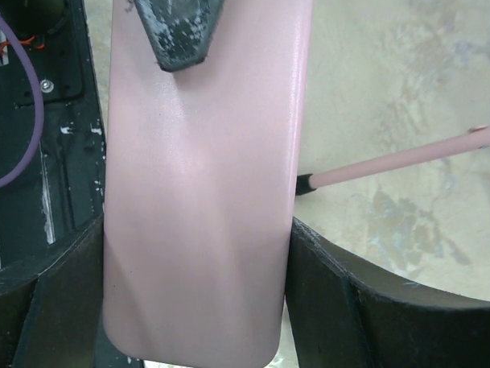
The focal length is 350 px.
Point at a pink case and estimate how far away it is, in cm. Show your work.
Pixel: (204, 121)
Endpoints: (106, 167), (295, 176)
Apparent size = √((295 − 106)² + (176 − 167)²) = 189 px
Physical size ≈ 6.7 cm
Depth = focal length × physical size / apparent size = 350 × 6.7 / 189 = 12.4 cm
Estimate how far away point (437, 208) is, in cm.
36.2
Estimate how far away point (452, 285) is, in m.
0.35
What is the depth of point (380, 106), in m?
0.38
